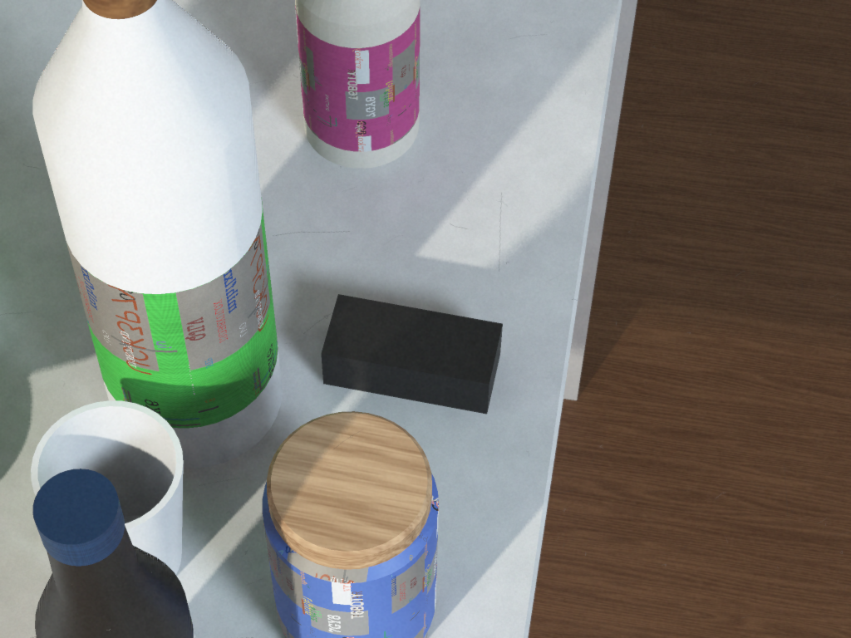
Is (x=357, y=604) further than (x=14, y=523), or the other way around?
(x=14, y=523)

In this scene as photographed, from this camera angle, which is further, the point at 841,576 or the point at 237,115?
the point at 841,576

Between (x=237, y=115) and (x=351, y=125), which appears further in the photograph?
(x=351, y=125)

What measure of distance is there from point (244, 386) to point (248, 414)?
0.084 ft

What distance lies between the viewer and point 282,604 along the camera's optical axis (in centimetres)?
82.2

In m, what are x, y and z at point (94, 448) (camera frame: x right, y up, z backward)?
(-0.153, -0.060, -0.844)

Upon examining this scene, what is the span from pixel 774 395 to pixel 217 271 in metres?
1.084

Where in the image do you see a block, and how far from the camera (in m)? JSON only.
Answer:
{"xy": [411, 353], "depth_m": 0.915}

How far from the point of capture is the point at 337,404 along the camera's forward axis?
0.932 m

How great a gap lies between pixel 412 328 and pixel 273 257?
0.104m

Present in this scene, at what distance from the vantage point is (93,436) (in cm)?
83.8

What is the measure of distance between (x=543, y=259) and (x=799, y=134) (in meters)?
1.042

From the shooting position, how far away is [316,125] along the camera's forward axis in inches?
39.43

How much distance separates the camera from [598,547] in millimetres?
1683

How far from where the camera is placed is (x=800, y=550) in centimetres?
168.3

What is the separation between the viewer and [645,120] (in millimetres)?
1964

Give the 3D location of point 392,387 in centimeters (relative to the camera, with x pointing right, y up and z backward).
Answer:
(-1.7, -3.5, -92.8)

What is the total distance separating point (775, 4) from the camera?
2.059 meters
